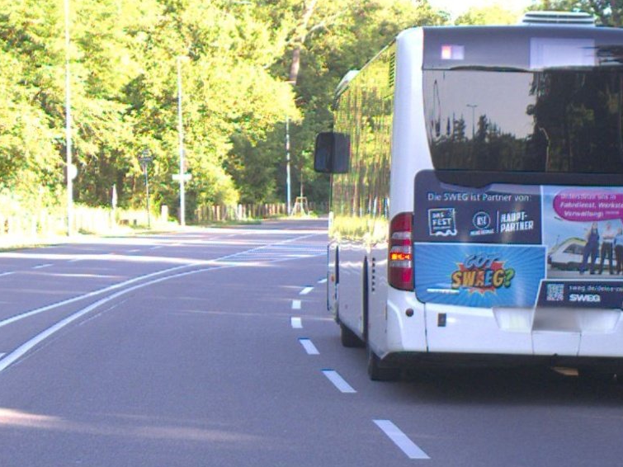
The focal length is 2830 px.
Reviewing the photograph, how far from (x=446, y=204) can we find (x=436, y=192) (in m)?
0.11

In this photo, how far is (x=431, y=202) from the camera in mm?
20794

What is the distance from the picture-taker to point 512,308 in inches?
818

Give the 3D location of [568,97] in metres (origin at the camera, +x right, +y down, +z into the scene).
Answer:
(1.87, -0.98, 20.74)

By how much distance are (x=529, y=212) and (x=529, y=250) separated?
0.92 feet

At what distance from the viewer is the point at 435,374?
21610mm

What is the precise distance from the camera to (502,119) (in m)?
20.7

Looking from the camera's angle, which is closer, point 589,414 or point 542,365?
point 542,365

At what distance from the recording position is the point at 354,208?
32.2 meters

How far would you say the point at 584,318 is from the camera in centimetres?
2078

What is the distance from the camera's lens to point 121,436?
1910cm

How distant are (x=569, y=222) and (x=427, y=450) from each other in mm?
2932

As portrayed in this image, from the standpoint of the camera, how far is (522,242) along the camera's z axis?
2075 centimetres

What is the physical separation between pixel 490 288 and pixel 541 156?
3.37 ft

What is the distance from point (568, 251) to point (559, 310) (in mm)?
434

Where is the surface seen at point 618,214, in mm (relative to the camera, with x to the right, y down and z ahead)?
(2231, -138, 20785)

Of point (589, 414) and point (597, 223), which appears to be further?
point (589, 414)

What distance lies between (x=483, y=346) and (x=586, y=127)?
175 cm

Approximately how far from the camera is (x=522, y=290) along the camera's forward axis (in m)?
20.8

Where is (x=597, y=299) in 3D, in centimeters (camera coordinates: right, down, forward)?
(208, 48, 2079)
